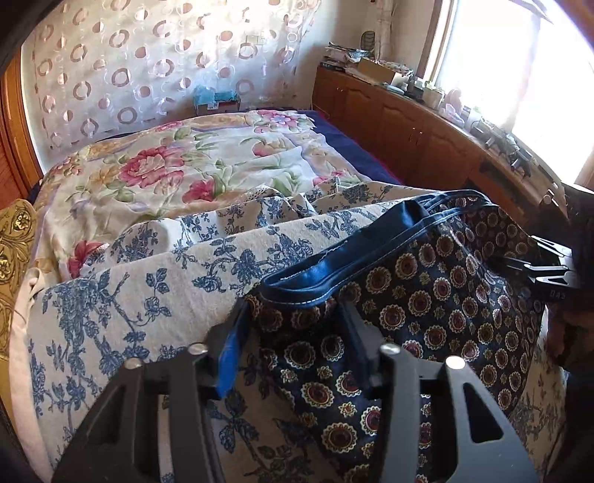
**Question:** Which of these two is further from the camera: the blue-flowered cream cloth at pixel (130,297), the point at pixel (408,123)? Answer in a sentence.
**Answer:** Of the blue-flowered cream cloth at pixel (130,297) and the point at pixel (408,123), the more distant from the viewpoint is the point at pixel (408,123).

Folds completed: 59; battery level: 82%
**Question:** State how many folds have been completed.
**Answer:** 59 folds have been completed.

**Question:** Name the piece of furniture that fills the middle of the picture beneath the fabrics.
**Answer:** A bed.

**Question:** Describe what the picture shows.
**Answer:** Black gripper jaws are by a dark patterned cloth with a shiny blue edge on a bed covered in floral fabrics, with wooden cabinets and a bright window to the right.

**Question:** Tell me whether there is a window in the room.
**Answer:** Yes, there is.

